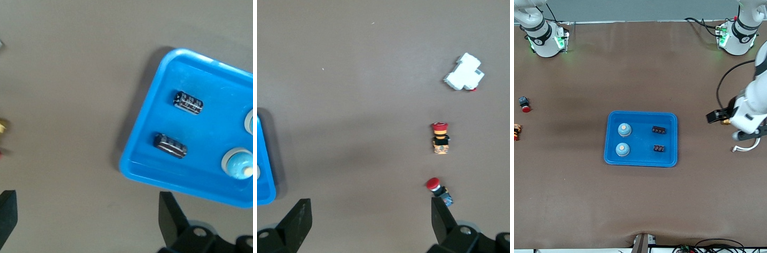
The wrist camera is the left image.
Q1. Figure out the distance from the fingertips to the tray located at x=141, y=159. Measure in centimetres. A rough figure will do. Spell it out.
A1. thirty-four centimetres

